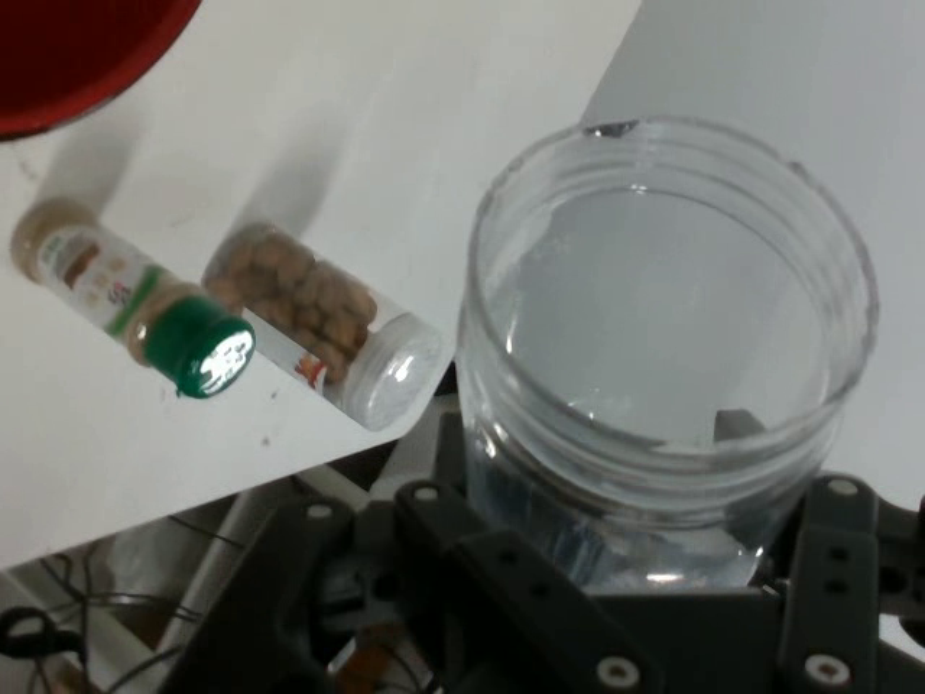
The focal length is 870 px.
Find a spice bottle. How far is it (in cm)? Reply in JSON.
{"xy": [175, 331], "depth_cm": 33.0}
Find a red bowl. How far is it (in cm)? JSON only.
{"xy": [72, 54], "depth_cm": 27.7}
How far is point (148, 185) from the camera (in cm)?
40.4
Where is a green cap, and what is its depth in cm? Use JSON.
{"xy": [200, 346], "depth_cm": 32.6}
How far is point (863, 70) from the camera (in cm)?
88.7
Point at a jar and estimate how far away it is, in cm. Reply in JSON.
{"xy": [367, 354], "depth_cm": 43.9}
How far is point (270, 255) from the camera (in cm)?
47.3
